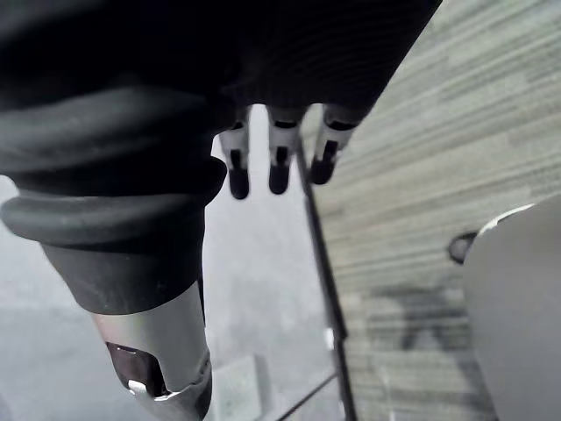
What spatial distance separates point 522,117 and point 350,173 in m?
0.338

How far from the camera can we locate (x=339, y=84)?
0.068 m

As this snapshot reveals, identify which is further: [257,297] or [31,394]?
[257,297]

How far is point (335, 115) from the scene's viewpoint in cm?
9.7

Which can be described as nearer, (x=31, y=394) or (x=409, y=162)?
(x=31, y=394)

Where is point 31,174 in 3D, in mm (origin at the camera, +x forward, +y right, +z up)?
(45, -41, 8)

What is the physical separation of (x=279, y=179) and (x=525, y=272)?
0.565ft

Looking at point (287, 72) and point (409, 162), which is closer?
point (287, 72)

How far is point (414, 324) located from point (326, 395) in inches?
8.92

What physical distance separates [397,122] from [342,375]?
589 millimetres

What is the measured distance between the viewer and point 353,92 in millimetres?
73

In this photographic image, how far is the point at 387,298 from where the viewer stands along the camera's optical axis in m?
0.585

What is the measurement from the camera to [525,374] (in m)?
0.163

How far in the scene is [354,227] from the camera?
65.5 cm

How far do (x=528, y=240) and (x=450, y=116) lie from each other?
0.495 meters

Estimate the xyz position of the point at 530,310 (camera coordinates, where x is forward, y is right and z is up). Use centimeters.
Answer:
(16.4, 16.2, -5.8)

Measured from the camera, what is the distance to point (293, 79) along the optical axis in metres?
0.062

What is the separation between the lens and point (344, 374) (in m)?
0.586

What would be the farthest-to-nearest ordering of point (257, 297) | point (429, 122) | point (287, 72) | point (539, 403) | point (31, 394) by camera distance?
point (429, 122), point (257, 297), point (31, 394), point (539, 403), point (287, 72)

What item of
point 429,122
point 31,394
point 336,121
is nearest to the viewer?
point 336,121

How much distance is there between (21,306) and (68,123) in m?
0.277

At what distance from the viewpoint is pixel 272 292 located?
476 millimetres

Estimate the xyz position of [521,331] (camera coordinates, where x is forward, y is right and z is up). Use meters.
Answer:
(0.168, 0.160, -0.072)
